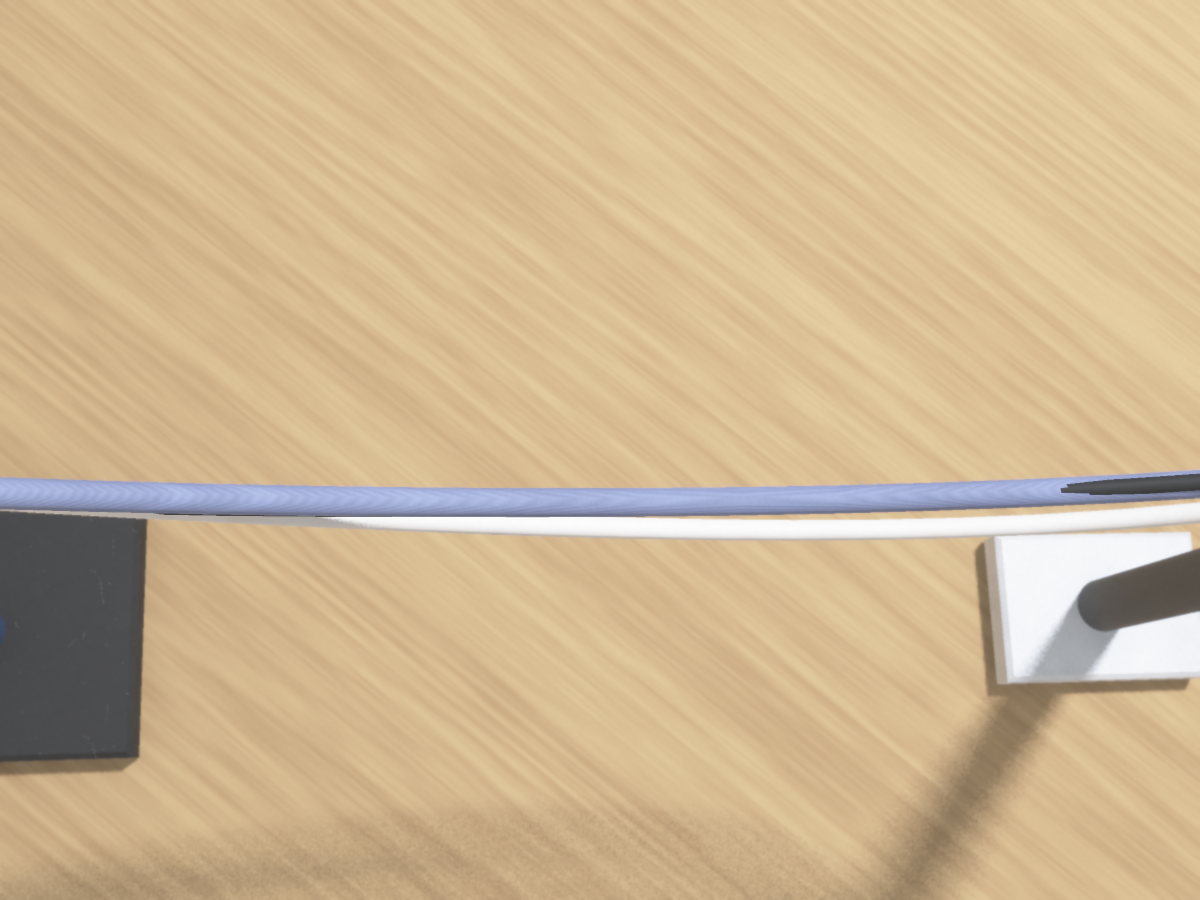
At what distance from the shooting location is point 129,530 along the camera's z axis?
0.523 m

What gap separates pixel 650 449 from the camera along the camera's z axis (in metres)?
0.564

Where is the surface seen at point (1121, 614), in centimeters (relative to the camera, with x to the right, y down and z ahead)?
(18.7, 5.9, 52.0)

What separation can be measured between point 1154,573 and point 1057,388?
0.377 ft

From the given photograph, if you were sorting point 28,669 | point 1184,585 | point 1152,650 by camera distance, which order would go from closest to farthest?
1. point 1184,585
2. point 28,669
3. point 1152,650

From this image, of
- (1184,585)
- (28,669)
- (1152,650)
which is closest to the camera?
(1184,585)

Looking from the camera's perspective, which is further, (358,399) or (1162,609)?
(358,399)

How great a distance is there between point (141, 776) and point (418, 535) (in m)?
0.131

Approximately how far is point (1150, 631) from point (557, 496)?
0.338 metres

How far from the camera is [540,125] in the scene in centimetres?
58.9

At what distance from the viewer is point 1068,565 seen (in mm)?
554

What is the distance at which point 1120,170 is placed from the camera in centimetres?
60.9

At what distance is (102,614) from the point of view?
51.6cm

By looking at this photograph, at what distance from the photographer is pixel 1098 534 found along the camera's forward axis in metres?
0.560

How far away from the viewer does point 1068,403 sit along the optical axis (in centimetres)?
58.4

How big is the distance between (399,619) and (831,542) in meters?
0.168

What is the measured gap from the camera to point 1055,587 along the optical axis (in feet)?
1.810

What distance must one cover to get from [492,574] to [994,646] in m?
0.194

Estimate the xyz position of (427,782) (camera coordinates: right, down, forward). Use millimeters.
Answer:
(-63, 121, 529)

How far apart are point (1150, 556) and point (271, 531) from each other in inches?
13.17

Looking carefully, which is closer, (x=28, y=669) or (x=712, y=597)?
(x=28, y=669)

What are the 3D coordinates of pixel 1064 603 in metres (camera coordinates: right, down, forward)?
(0.176, 0.058, 0.551)
